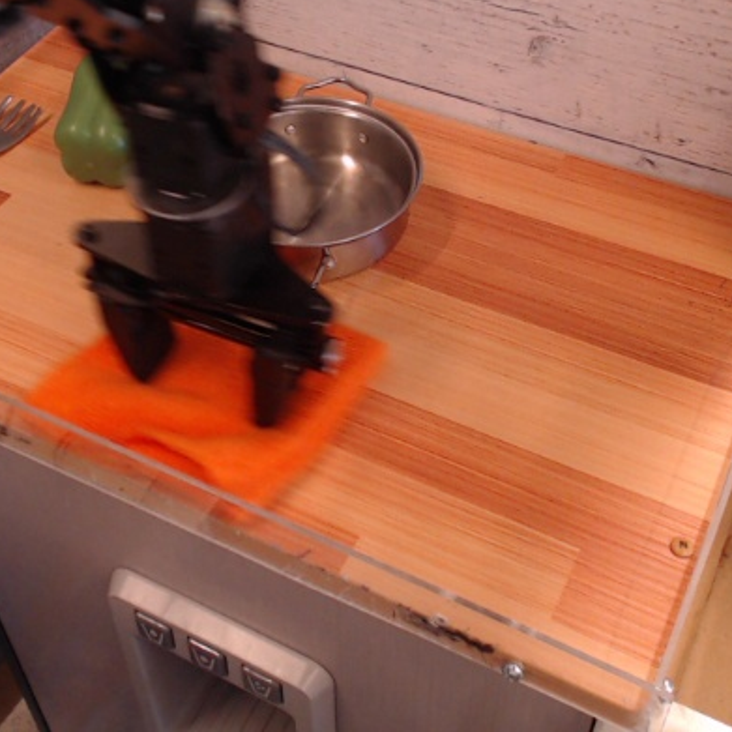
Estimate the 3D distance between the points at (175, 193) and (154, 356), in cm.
10.6
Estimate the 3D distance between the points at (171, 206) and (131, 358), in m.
0.10
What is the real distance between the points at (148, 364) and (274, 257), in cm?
7.7
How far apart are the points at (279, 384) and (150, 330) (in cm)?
6.6
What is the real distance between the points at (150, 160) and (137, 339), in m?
0.10
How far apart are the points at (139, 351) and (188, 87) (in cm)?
12.8
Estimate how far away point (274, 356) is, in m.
0.40
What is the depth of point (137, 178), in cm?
36.6
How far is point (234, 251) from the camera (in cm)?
38.9
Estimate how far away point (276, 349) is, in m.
0.40
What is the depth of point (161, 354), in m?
0.46
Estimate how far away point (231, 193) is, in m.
0.36
